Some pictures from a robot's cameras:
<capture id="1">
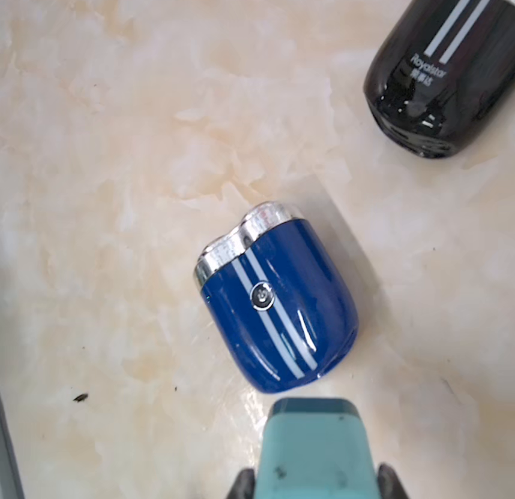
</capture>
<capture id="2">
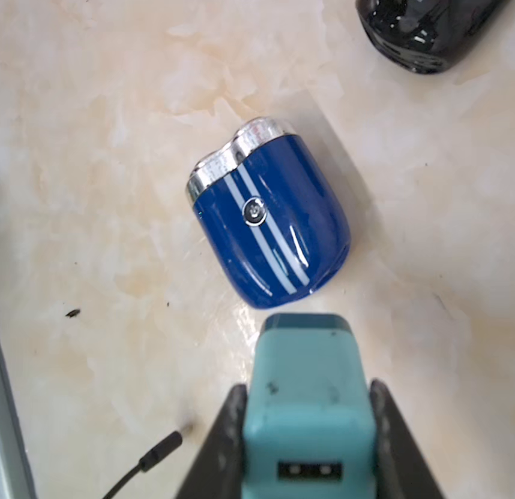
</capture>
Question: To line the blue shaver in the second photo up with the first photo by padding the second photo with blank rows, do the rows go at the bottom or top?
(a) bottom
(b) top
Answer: b

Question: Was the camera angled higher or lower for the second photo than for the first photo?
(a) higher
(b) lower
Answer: b

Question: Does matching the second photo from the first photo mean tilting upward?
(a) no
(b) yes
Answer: a

